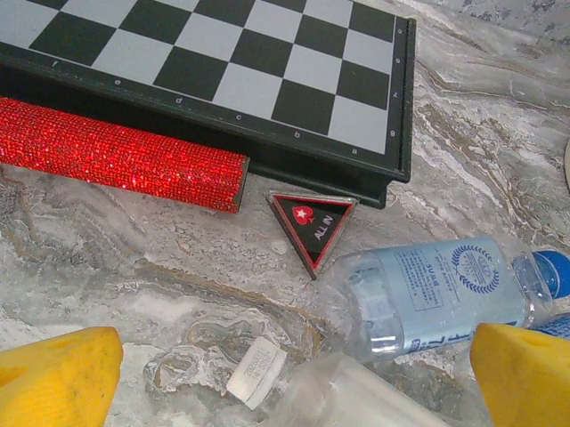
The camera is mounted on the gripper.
**What is the distance between the camera and the red glitter-covered cylindrical stick at pixel (116, 157)?**
202 millimetres

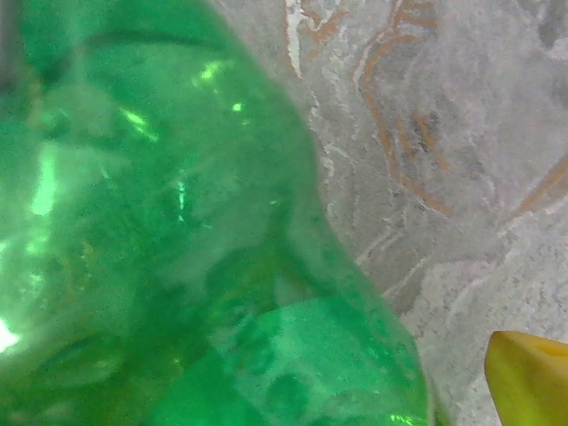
**What is the distance between the camera and the point at (442, 176)?**
106 millimetres

